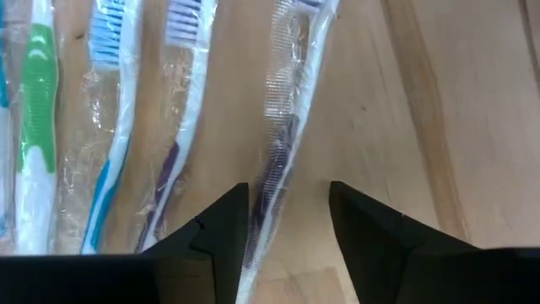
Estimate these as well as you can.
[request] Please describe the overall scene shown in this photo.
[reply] Several toothbrushes in clear plastic wrappers lie side by side on a wooden surface. Their handles combine white with green, blue or purple. The two dark fingers of a gripper extend into view from the bottom, on either side of the rightmost toothbrush.
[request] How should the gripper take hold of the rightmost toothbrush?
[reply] It should close its fingers gently on either side of the handle, keeping away from the bristles.
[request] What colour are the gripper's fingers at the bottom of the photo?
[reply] They are black.
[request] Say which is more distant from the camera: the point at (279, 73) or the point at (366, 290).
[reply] The point at (279, 73).
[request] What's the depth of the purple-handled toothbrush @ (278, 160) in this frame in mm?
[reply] ~113 mm.
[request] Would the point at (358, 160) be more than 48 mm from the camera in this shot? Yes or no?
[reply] Yes.
